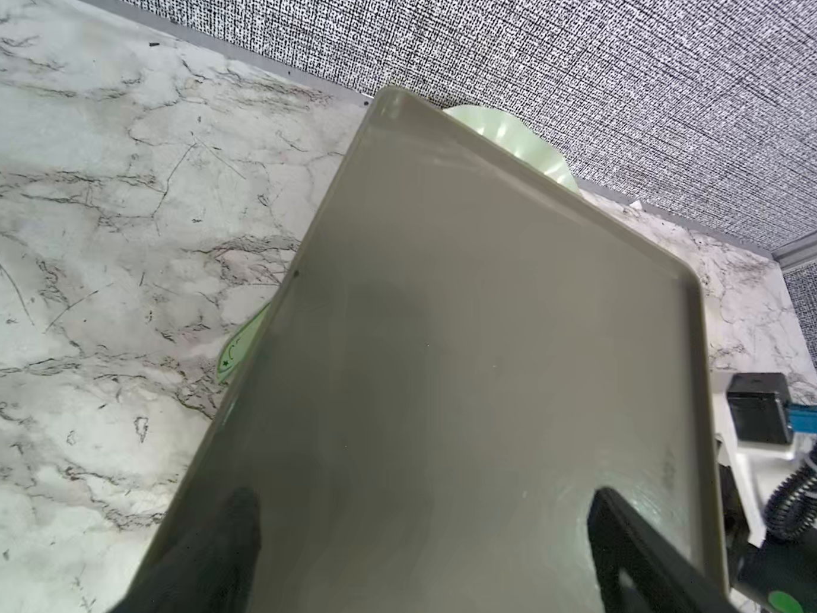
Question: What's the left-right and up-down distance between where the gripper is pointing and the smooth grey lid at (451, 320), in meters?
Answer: right by 0.015 / up by 0.003

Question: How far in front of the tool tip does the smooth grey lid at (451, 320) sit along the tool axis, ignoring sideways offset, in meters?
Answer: 0.071

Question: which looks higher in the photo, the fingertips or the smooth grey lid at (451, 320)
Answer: the smooth grey lid at (451, 320)

